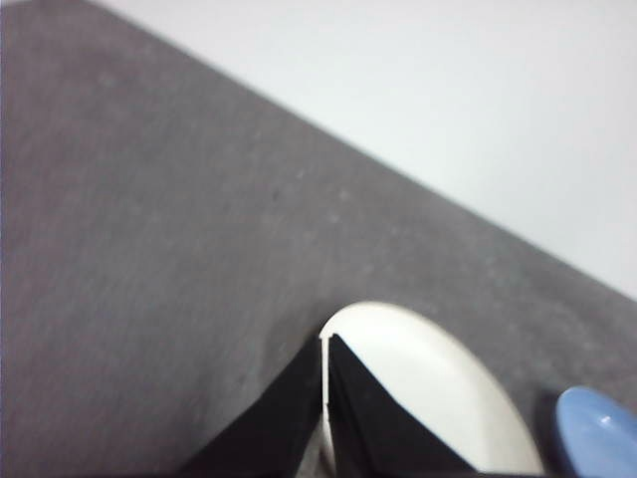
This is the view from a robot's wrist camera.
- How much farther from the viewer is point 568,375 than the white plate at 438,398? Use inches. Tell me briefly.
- Point 568,375 sits deeper in the scene than the white plate at 438,398, by 6.6 in.
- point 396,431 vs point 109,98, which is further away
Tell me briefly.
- From the camera's viewpoint, the farther of point 396,431 and point 109,98 is point 109,98.
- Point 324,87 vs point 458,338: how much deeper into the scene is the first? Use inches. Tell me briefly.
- In this image, point 324,87 is behind point 458,338 by roughly 8.8 in.
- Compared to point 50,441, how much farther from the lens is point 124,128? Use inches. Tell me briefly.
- With point 50,441 set to zero depth, point 124,128 sits at 9.2 in.
